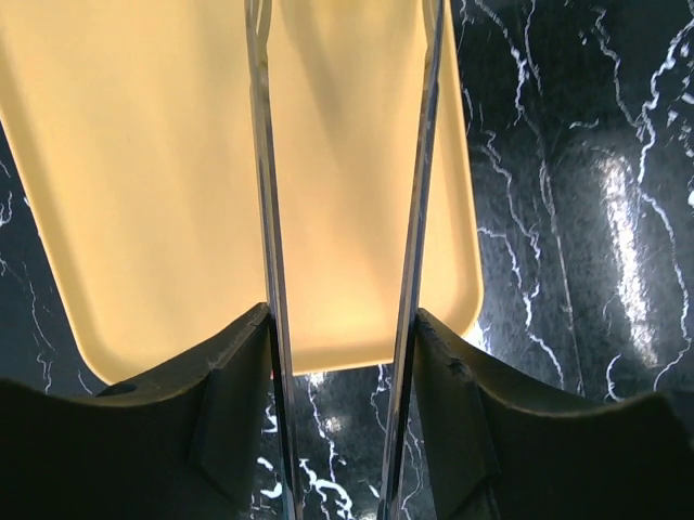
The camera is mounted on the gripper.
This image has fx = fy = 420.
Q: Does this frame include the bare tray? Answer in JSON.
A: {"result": true}
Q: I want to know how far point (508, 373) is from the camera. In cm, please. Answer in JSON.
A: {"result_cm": 8.9}
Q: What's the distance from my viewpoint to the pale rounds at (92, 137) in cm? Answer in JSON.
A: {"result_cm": null}
